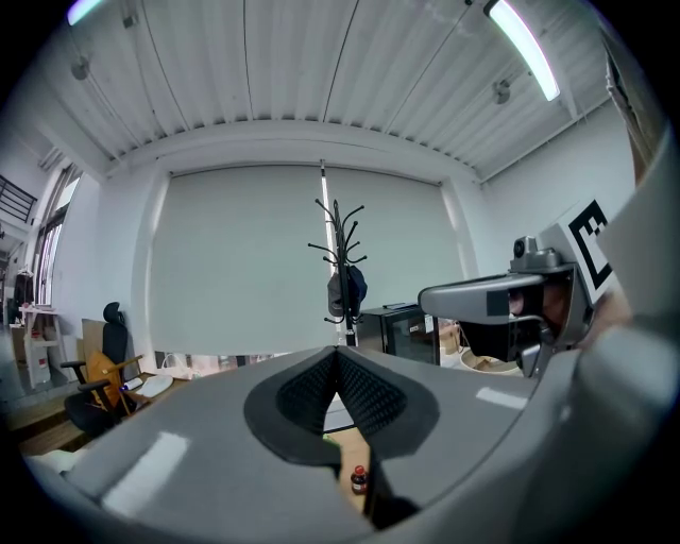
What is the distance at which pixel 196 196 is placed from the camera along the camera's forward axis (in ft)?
3.977

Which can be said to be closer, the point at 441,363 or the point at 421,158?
the point at 441,363

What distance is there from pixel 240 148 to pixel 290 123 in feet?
1.830

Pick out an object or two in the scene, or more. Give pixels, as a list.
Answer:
- small dark bottle [358, 480]

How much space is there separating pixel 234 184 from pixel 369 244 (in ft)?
4.867

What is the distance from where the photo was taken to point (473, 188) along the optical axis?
199.4 cm

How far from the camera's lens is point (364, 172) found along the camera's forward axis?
1701 mm

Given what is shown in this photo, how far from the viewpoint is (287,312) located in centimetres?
125.1

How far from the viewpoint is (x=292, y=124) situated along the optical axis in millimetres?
1253

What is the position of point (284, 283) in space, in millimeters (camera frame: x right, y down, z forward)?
(-438, 107, 1289)

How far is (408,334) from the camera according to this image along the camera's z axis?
2.628 ft

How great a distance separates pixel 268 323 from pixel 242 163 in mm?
1629

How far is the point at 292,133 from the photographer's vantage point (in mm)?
1248

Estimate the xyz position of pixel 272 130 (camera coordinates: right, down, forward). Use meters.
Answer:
(-0.619, -1.350, 1.186)

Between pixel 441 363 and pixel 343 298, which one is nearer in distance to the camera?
pixel 343 298

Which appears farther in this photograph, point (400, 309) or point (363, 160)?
point (363, 160)

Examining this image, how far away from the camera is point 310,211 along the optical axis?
145.8 cm

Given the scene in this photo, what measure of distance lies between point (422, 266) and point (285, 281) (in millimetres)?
1415
